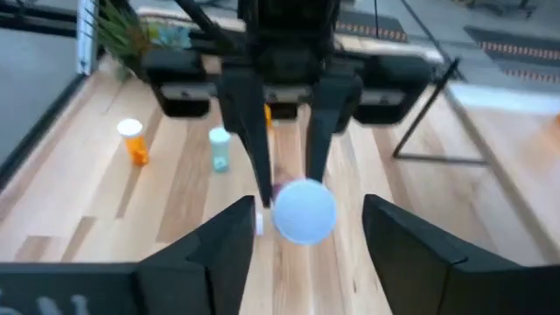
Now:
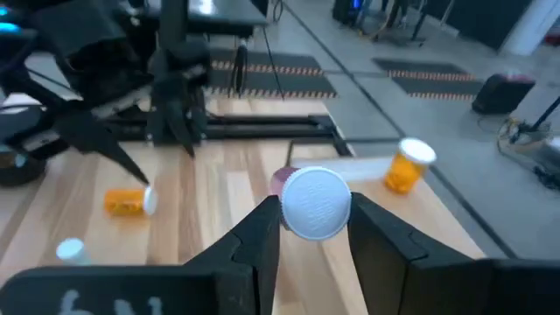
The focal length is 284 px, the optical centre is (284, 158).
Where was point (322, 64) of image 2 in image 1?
[406, 27]
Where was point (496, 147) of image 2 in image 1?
out of view
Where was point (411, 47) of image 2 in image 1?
[515, 18]
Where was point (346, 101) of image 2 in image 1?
hidden
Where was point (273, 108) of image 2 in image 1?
[385, 48]
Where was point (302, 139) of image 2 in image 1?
hidden
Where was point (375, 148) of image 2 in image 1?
hidden
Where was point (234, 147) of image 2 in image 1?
hidden
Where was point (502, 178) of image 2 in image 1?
out of view
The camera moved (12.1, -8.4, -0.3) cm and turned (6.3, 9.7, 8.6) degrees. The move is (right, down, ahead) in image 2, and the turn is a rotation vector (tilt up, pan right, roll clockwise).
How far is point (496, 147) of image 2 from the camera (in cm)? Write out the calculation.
In image 1: out of view, so can't triangulate
Depth: about 251.7 cm
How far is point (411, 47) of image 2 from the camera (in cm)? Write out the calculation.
In image 1: (515, 18)
Lens distortion: small
Without the rotation = (515, 18) rotated by (-6.3, -9.7, -8.6) degrees = (419, 42)
Parallax in x = 419 - 411 = 8 px, too small to triangulate
Depth: about 423.5 cm
